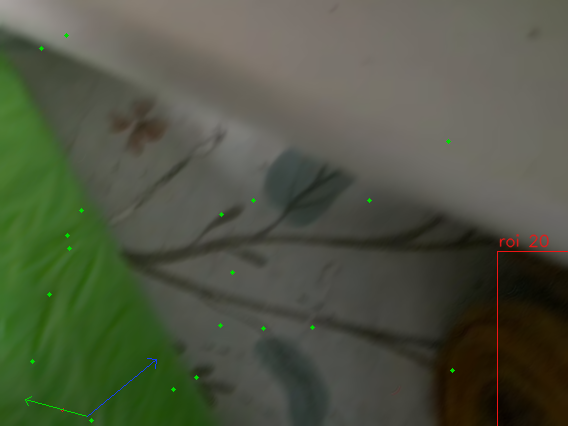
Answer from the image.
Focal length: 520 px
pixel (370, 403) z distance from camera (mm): 122
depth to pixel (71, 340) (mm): 65
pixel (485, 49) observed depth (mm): 113
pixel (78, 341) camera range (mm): 66
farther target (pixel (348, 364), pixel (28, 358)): pixel (348, 364)
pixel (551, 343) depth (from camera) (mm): 101
